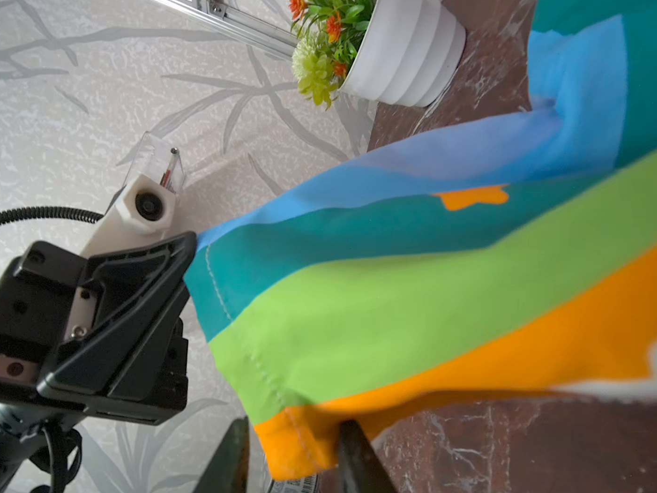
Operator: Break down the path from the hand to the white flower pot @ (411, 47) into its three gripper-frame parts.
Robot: Right by 13.8 cm, up by 11.9 cm, forward by 34.0 cm.
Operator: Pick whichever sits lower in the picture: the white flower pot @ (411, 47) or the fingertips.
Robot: The fingertips.
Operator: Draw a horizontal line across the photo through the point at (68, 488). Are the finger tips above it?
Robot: Yes.
